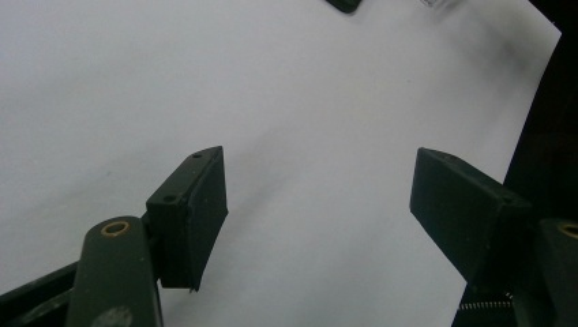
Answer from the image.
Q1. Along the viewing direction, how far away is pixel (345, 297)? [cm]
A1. 15.4 cm

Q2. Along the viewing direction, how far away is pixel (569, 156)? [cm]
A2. 30.0 cm

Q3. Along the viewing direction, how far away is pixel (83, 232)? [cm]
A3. 12.3 cm

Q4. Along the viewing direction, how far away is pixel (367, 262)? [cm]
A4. 16.7 cm

